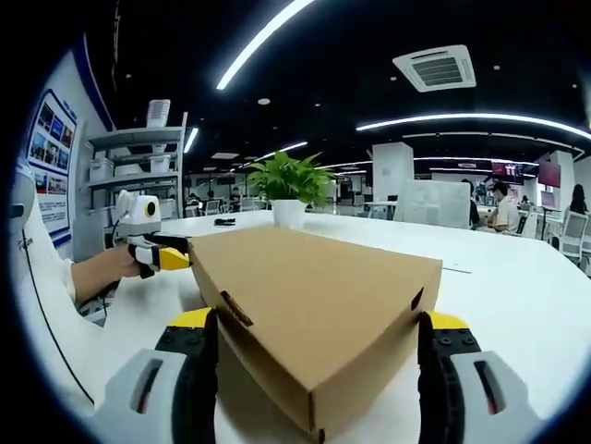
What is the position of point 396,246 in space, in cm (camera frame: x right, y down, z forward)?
(25.7, 6.0, 53.4)

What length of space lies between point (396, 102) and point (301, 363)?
372.1 cm

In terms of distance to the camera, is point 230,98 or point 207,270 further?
point 230,98

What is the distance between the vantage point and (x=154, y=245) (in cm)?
20.6

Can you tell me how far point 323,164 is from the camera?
5356 mm

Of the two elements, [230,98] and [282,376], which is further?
[230,98]

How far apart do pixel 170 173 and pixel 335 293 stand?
236.2cm

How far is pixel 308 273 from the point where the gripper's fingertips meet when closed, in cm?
2.6

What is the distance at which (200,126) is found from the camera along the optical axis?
3388 mm

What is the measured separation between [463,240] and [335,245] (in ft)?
2.149

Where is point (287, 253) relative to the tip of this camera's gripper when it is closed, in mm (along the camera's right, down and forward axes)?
(-32, -31, 45)

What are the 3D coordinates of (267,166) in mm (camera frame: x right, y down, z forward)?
(-184, -256, 795)

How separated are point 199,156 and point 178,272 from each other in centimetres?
591.2

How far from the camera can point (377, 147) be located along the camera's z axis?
4.785 meters

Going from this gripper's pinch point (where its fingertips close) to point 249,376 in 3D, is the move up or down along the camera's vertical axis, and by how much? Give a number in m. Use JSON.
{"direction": "down", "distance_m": 0.076}

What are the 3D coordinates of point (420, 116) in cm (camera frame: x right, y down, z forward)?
(213.4, -213.1, 285.4)

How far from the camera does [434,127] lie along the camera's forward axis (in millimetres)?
3416

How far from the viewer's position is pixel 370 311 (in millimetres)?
86

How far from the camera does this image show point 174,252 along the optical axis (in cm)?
20.5

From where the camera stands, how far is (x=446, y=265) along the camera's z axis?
352 mm

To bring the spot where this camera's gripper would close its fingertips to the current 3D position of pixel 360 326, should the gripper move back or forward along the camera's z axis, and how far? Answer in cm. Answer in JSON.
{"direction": "back", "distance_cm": 5.1}

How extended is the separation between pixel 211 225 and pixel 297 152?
485.4 cm

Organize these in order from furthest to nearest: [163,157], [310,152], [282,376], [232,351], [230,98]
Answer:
[310,152] → [230,98] → [163,157] → [232,351] → [282,376]

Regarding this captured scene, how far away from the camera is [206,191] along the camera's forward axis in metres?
5.302

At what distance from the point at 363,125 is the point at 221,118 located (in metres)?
3.116

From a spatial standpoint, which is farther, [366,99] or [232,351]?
[366,99]

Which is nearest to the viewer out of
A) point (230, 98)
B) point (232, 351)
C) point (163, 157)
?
point (232, 351)
